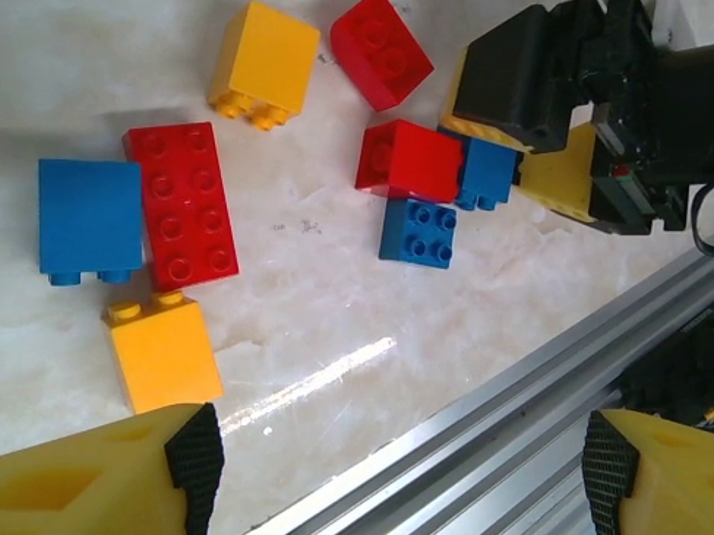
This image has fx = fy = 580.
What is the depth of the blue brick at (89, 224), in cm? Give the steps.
True span ≈ 3.8 cm
Opposite edges: (89, 161), (89, 271)
Span in the image = 271 - 161 = 110 px
Depth = focal length × true span / span in the image = 580 × 3.8 / 110 = 20.0 cm
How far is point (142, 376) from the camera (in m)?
0.204
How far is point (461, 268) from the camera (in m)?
0.326
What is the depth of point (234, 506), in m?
0.254
